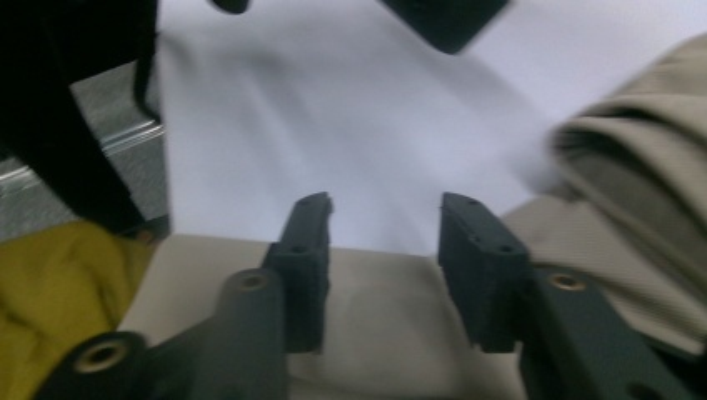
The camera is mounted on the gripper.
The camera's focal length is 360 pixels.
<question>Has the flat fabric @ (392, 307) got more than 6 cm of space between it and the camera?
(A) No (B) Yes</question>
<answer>(B)</answer>
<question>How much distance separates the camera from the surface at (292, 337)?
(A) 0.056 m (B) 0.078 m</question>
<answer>(B)</answer>
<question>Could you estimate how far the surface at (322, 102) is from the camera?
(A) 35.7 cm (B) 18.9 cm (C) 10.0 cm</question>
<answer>(B)</answer>
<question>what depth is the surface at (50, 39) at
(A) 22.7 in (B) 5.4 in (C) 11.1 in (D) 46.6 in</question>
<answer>(C)</answer>
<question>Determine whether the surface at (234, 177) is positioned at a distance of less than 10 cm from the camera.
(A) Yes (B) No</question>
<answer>(B)</answer>
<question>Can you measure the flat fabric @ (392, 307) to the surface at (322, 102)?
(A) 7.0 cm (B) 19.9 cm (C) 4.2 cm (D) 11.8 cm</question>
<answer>(D)</answer>
